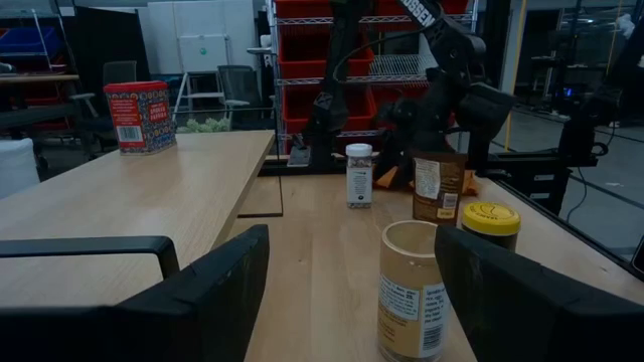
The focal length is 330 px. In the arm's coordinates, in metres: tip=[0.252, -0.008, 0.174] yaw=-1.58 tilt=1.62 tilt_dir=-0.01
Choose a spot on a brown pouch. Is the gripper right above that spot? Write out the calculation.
Brown pouch: at (439, 167)
Going straight down, the gripper lands: below the picture
Error right in the picture ≈ 0.134 m
Error up in the picture ≈ 0.306 m
Picture right, in the arm's axes = (cos(yaw), sin(yaw)) = (cos(-1.58), sin(-1.58)) = (-0.009, -1.000)
Picture up, in the arm's axes = (-sin(yaw), cos(yaw)) = (1.000, -0.009)
Move = error right × picture right + error up × picture up = 0.134 × (-0.009, -1.000) + 0.306 × (1.000, -0.009) = (0.305, -0.137) m
Target = tip + move = (0.252, -0.008) + (0.305, -0.137) = (0.557, -0.145) m
Distance to move = √(0.305² + (-0.137)²) = 0.334 m
Lined up (within 0.02 m)? 0.334 ≥ 0.02, so no
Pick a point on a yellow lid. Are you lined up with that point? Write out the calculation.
Yellow lid: at (490, 219)
Going straight down, the gripper lands: below the picture
Error right in the picture ≈ 0.137 m
Error up in the picture ≈ 0.170 m
Picture right, in the arm's axes = (cos(yaw), sin(yaw)) = (cos(-1.58), sin(-1.58)) = (-0.009, -1.000)
Picture up, in the arm's axes = (-sin(yaw), cos(yaw)) = (1.000, -0.009)
Move = error right × picture right + error up × picture up = 0.137 × (-0.009, -1.000) + 0.170 × (1.000, -0.009) = (0.169, -0.139) m
Target = tip + move = (0.252, -0.008) + (0.169, -0.139) = (0.421, -0.147) m
Distance to move = √(0.169² + (-0.139)²) = 0.219 m
Lined up (within 0.02 m)? 0.219 ≥ 0.02, so no
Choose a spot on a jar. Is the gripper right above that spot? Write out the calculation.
Jar: at (358, 150)
Going straight down, the gripper lands: below the picture
Error right in the picture ≈ 0.043 m
Error up in the picture ≈ 0.431 m
Picture right, in the arm's axes = (cos(yaw), sin(yaw)) = (cos(-1.58), sin(-1.58)) = (-0.009, -1.000)
Picture up, in the arm's axes = (-sin(yaw), cos(yaw)) = (1.000, -0.009)
Move = error right × picture right + error up × picture up = 0.043 × (-0.009, -1.000) + 0.431 × (1.000, -0.009) = (0.431, -0.047) m
Target = tip + move = (0.252, -0.008) + (0.431, -0.047) = (0.683, -0.055) m
Distance to move = √(0.431² + (-0.047)²) = 0.434 m
Lined up (within 0.02 m)? 0.434 ≥ 0.02, so no
